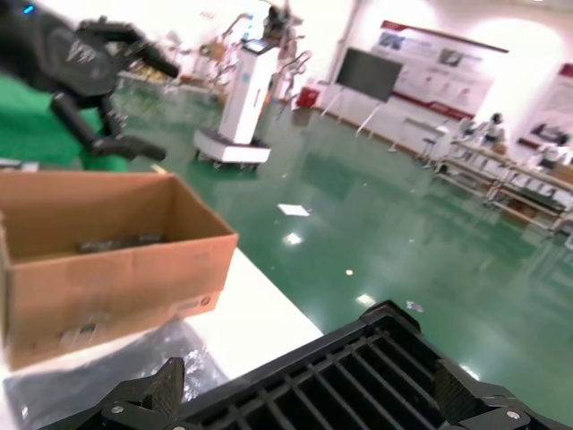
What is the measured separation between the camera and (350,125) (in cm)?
729.1

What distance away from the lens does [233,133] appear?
322.7cm

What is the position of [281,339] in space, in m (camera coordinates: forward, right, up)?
(0.637, -0.012, -0.223)

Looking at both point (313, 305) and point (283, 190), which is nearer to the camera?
point (313, 305)

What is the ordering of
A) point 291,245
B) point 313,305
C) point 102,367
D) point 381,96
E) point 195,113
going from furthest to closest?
point 381,96, point 195,113, point 291,245, point 313,305, point 102,367

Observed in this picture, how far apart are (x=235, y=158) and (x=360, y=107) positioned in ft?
15.083

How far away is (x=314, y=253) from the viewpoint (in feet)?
8.007

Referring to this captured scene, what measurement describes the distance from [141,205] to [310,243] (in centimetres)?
193.1

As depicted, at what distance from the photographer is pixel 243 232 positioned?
7.943ft

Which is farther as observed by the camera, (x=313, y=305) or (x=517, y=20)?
(x=517, y=20)

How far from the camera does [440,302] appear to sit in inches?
95.83

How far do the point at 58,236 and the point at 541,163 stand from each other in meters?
6.388

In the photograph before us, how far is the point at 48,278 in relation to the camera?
0.401 meters

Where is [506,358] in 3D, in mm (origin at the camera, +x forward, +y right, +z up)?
(2112, 1327, -862)

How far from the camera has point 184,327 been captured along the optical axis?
0.588 m

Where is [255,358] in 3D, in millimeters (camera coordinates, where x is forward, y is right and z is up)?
(579, -54, -234)

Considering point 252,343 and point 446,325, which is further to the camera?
point 446,325

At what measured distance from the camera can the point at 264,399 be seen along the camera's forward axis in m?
0.373

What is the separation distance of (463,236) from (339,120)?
4258 mm

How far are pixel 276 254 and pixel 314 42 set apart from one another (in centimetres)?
602.6

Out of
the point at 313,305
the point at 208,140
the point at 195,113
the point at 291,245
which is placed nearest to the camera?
the point at 313,305

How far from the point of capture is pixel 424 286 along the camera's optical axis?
256.8 cm

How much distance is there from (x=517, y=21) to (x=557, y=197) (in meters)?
2.863
